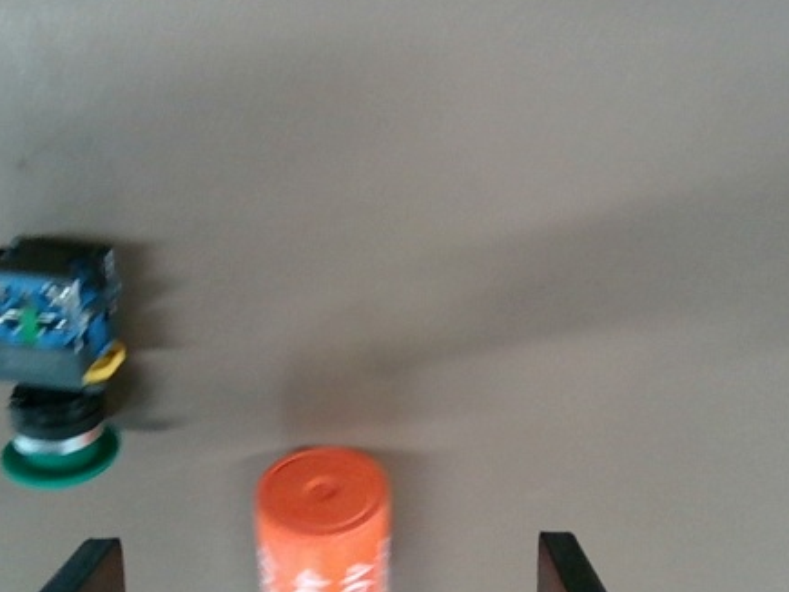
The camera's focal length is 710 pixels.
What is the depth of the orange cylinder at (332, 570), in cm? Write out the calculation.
Real size ≈ 4.4 cm
Edges: (260, 570), (387, 570)
Size in pixels = 387 - 260 = 127 px
Distance = focal length · real size / size in pixels = 710 · 4.4 / 127 = 24.6 cm
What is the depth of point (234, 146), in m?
0.214
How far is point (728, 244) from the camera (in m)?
0.221
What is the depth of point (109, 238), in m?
0.230
